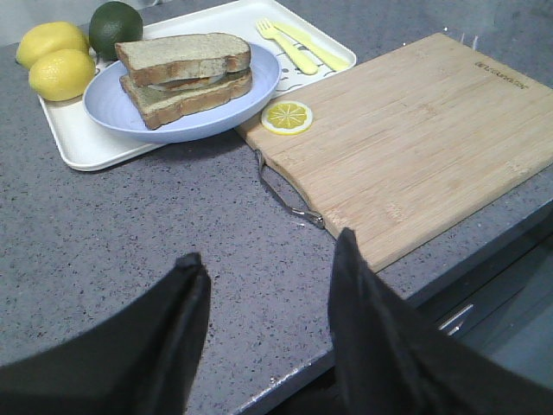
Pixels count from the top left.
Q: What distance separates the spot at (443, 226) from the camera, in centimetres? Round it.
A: About 36 cm
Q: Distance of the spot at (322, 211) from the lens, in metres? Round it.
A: About 0.37 m
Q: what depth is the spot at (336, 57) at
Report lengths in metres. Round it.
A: About 0.57 m
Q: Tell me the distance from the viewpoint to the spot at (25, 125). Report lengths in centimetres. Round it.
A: About 50 cm
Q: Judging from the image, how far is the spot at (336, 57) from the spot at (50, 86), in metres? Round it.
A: About 0.35 m
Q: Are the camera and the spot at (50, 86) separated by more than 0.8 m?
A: No
